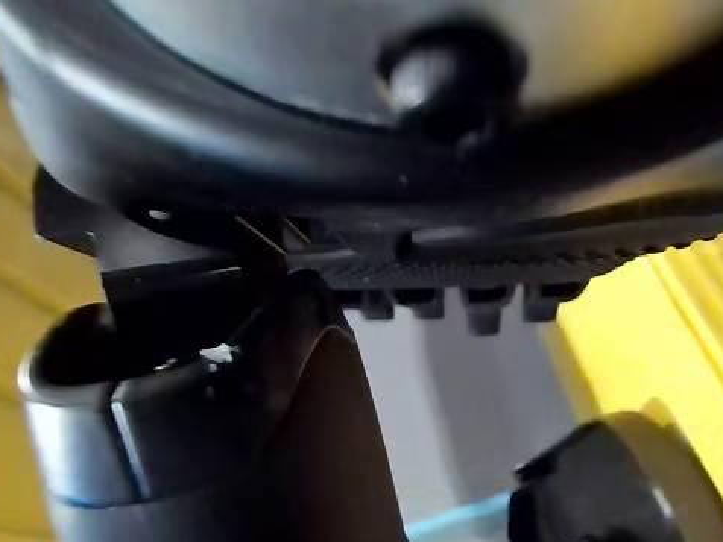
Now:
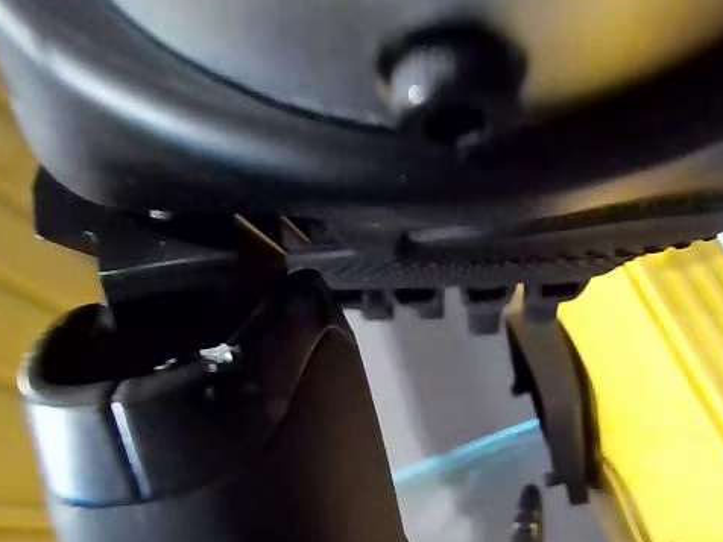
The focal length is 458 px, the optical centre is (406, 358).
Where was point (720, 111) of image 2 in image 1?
on the gripper
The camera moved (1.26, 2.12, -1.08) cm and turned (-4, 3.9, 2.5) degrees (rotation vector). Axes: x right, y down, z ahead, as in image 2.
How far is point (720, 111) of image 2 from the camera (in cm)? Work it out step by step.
Same point in image 1: it moves with the camera, so can't triangulate
Depth by eye ≈ 4.8 cm
